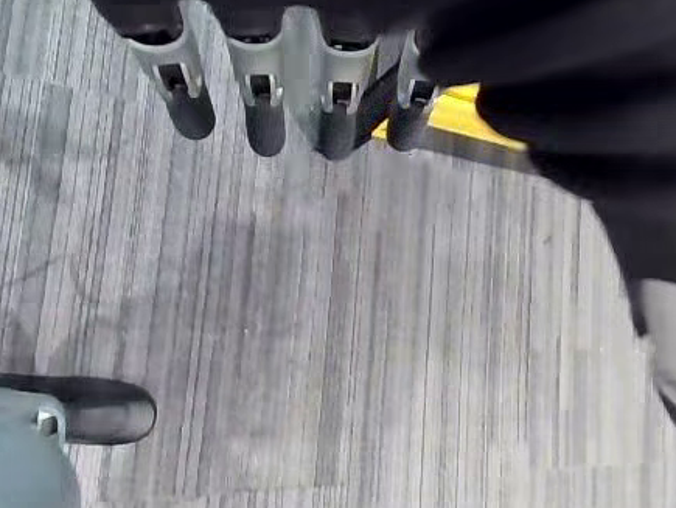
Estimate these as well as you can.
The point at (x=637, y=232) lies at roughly 0.082 meters from the camera.
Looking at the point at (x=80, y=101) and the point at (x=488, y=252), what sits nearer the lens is the point at (x=80, y=101).
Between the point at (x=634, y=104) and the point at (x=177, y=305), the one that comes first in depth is the point at (x=634, y=104).
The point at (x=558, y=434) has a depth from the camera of 0.849 meters.
